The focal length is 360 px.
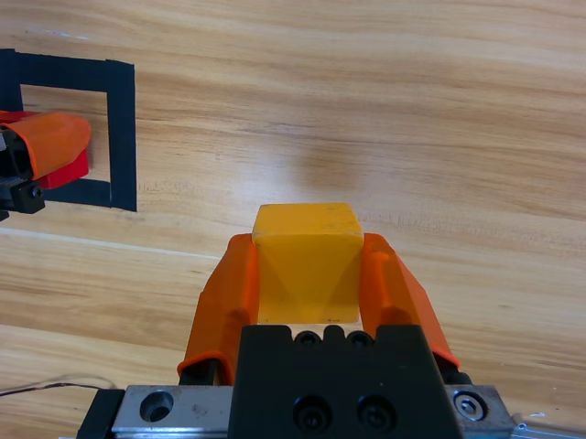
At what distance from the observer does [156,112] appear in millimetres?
243

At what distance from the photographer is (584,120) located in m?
0.22

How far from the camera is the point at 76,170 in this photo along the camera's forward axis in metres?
0.24

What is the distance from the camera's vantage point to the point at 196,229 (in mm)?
268

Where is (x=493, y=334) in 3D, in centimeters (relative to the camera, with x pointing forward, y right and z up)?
(27.6, 15.5, -8.3)

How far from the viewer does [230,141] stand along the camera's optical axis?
9.67 inches

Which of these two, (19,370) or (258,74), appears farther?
(19,370)

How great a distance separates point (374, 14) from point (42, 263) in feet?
1.01

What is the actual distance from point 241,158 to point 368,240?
0.465ft

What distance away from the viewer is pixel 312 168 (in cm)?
24.7

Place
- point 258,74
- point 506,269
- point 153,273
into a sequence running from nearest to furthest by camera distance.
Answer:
point 258,74 → point 506,269 → point 153,273

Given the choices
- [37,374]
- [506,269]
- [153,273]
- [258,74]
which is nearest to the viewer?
[258,74]

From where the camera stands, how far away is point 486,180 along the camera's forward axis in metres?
0.24

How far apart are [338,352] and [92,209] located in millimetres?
255

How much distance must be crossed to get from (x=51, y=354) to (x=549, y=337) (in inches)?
16.35

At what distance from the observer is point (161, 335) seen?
0.30 m

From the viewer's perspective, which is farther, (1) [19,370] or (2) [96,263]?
(1) [19,370]

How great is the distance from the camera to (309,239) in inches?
5.17

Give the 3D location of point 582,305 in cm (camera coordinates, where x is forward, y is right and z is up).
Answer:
(26.3, 21.5, -5.8)

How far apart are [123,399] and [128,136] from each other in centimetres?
21.3

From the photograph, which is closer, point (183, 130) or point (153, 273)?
point (183, 130)

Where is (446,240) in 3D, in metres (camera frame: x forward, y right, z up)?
(0.255, 0.110, -0.009)

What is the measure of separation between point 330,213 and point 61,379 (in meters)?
0.32
